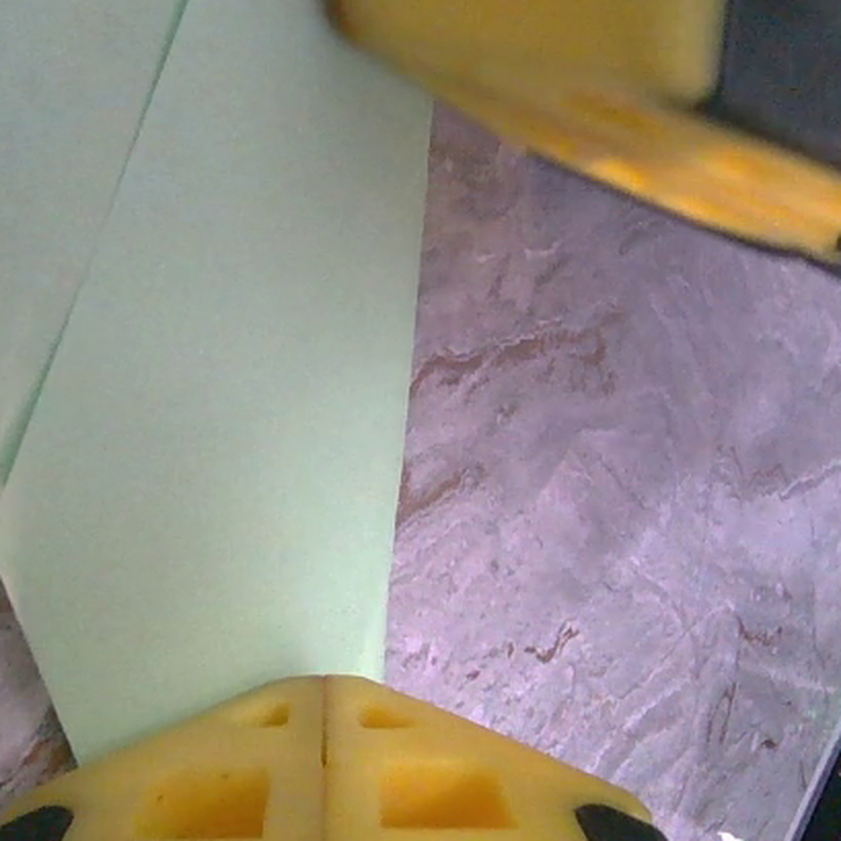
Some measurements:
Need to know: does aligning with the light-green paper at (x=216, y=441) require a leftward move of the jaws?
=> Yes.
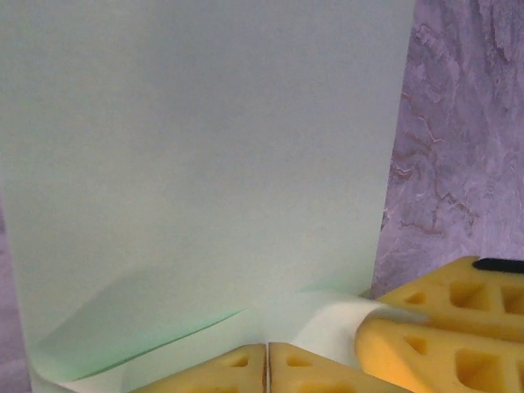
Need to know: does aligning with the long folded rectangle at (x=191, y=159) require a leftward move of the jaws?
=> Yes.
